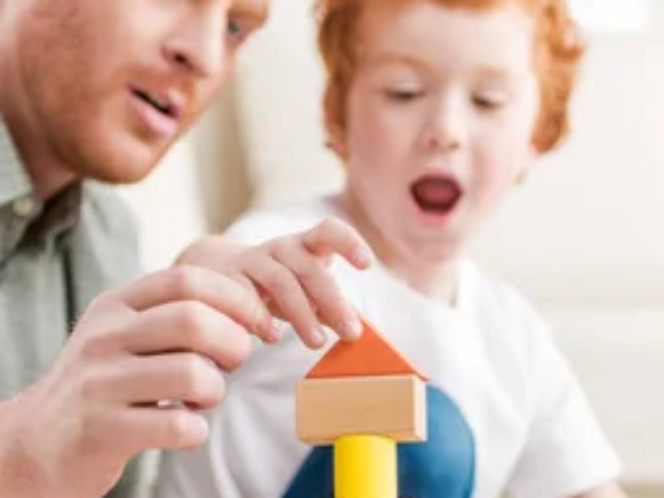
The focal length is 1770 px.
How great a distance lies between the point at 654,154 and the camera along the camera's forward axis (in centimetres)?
218

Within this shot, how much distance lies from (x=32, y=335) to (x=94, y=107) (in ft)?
0.56

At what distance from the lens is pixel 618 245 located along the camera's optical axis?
2.10 meters

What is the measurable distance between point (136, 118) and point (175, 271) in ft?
1.43

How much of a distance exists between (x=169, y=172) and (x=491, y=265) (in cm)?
39

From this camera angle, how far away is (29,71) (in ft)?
3.99

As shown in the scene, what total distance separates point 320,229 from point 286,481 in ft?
1.40

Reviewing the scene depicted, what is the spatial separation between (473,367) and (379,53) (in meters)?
0.25

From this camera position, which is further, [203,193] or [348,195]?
[203,193]

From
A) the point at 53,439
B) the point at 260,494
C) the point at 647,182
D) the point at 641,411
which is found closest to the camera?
the point at 53,439

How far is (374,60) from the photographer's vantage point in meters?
1.33

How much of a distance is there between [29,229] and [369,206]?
0.25 metres

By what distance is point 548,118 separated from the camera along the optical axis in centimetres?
143

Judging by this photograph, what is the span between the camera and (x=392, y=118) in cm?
131

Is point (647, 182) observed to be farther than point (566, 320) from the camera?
Yes

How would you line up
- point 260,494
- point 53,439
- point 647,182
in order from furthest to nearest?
point 647,182 > point 260,494 > point 53,439

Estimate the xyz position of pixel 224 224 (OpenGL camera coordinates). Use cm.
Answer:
(-13, 3, -223)

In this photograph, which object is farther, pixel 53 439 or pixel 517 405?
pixel 517 405

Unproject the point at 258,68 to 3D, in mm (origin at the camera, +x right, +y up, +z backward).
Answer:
(-90, 219, -2176)

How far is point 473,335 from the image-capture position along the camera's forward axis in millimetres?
1294

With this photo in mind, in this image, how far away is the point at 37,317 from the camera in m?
1.24

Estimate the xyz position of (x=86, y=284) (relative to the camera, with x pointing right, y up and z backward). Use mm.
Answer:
(-177, -25, -1283)

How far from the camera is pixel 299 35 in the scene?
2197mm
